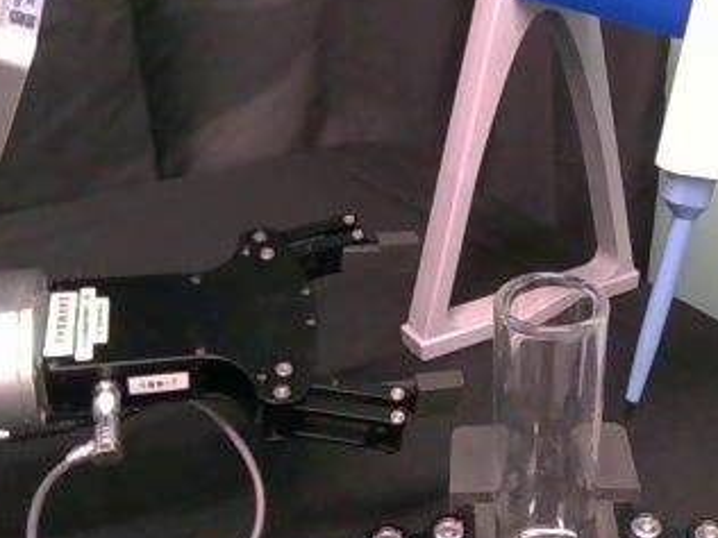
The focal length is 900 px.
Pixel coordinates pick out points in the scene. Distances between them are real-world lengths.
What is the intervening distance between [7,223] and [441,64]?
39.5 cm

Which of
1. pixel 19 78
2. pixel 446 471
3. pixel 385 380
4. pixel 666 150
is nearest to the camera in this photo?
pixel 19 78

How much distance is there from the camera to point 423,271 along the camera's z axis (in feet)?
1.740

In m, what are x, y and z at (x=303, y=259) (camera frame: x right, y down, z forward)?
(-0.023, -0.005, 0.398)

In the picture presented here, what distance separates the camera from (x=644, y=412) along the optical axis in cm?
47.9

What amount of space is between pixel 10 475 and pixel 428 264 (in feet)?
0.777

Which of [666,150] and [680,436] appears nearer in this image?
[666,150]

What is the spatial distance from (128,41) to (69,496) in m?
0.397

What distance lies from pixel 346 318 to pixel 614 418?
0.596ft

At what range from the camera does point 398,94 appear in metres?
0.842

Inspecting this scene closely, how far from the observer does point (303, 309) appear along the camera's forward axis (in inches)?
14.31

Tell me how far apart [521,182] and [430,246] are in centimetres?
43.8

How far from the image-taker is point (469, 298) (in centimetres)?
60.1

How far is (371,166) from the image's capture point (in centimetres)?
80.0

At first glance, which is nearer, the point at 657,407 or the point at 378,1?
the point at 657,407

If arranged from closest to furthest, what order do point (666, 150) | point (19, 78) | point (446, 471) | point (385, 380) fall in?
point (19, 78), point (666, 150), point (446, 471), point (385, 380)

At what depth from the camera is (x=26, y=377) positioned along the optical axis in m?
0.327

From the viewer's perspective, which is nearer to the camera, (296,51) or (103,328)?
(103,328)

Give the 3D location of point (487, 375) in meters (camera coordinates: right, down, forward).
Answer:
(0.074, 0.061, 0.518)

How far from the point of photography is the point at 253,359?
1.125 feet

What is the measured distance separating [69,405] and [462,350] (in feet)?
0.848

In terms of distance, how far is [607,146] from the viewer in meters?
0.534

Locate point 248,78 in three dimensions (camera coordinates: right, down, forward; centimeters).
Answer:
(-9.5, -16.7, 78.5)
